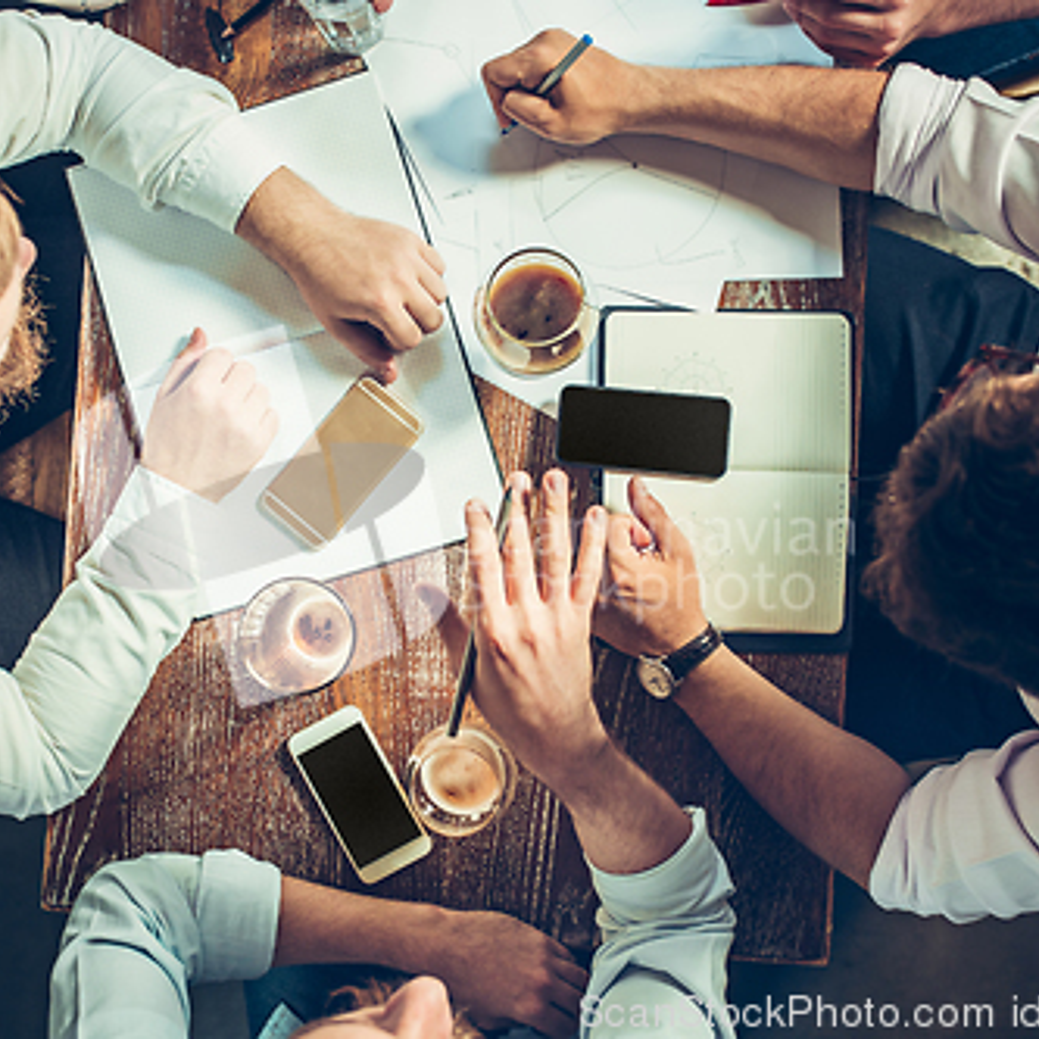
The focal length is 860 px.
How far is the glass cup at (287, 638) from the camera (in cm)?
98.4
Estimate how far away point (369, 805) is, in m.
0.96
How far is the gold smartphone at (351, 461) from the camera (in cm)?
100.0
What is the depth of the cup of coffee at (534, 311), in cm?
99.1
